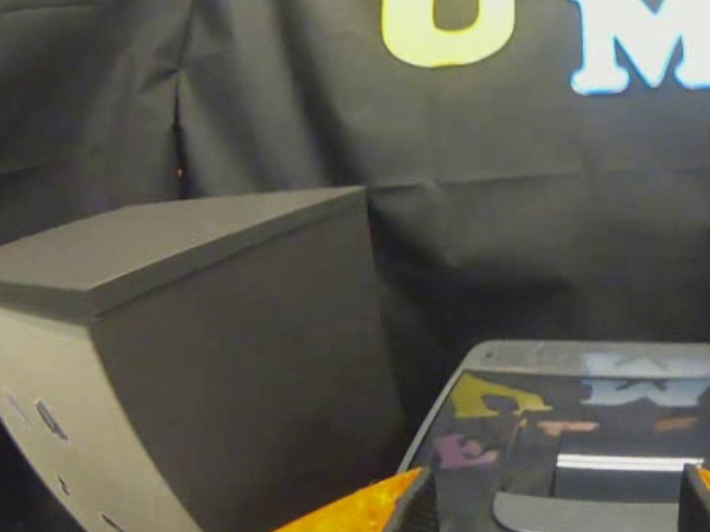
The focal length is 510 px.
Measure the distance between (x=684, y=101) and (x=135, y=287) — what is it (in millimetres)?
968

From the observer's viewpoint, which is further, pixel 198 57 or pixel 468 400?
pixel 198 57

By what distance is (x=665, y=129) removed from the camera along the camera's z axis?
81.1 cm

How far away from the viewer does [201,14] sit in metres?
1.081

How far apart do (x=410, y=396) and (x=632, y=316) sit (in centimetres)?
52.6

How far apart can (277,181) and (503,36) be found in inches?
23.01

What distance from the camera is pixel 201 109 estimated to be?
3.637 feet

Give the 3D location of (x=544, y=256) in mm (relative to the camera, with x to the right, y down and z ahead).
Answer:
(361, -22, 940)

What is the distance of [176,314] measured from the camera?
29.1cm

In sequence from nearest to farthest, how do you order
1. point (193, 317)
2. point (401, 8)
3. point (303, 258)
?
point (193, 317)
point (303, 258)
point (401, 8)

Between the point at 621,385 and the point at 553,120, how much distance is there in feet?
2.198

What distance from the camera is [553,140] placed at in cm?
90.8

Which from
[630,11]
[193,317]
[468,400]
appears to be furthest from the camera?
[630,11]

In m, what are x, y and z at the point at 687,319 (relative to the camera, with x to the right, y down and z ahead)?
(0.644, 0.124, 0.854)

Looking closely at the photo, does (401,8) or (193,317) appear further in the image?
(401,8)

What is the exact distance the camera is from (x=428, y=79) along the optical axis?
99.4 centimetres

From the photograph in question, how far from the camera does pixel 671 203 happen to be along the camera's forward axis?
2.716ft

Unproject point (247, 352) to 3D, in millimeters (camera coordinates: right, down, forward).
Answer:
(-78, 65, 350)

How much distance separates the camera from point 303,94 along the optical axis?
1082 mm

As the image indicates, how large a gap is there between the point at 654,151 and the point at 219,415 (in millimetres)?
896

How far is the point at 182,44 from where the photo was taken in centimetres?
109.1

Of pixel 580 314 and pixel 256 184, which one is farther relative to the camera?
pixel 256 184

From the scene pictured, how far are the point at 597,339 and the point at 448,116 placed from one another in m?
0.602
